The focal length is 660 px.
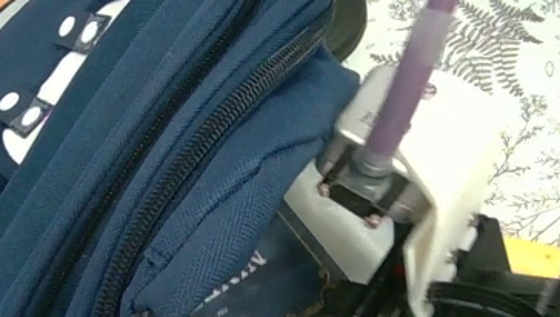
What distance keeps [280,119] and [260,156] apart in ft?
0.06

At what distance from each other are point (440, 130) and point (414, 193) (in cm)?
2.1

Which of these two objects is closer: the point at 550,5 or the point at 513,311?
the point at 513,311

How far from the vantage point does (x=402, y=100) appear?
0.19m

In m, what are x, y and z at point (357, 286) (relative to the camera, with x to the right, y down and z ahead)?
(0.027, 0.046, 0.240)

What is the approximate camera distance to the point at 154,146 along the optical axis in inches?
7.49

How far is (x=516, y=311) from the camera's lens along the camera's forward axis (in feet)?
0.76

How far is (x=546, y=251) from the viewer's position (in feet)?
1.37

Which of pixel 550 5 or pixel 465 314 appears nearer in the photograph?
pixel 465 314

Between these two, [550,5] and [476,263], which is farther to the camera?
[550,5]

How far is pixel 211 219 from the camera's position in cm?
17.4

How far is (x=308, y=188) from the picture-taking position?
0.39 m

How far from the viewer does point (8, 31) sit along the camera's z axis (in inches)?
16.82

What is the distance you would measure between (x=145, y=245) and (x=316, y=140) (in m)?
0.06

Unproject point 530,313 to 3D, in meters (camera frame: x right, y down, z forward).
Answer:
(0.082, 0.052, 0.229)

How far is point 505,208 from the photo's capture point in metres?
0.45

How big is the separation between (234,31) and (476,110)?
3.19 inches

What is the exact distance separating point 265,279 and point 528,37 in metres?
0.28

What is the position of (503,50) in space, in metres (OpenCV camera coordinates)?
(0.153, -0.073, 0.503)

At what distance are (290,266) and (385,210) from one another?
6.24 inches

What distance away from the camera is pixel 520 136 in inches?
18.51
